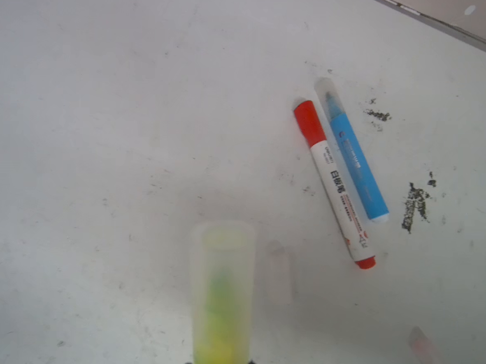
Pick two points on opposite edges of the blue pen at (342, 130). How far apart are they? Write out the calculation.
Actual span ~ 14.1 cm
Edges: (321, 79), (381, 221)
Span in pixels = sqrt((381 - 321)**2 + (221 - 79)**2) = 154 px
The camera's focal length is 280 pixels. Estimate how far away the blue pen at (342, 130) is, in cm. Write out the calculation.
Depth = focal length * actual span / span in pixels = 280 * 14.1 / 154 = 25.6 cm
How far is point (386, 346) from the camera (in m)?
0.222
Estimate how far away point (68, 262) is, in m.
0.197
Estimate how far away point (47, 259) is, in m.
0.195
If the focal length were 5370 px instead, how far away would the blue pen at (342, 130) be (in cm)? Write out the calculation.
Depth = focal length * actual span / span in pixels = 5370 * 14.1 / 154 = 491.7 cm
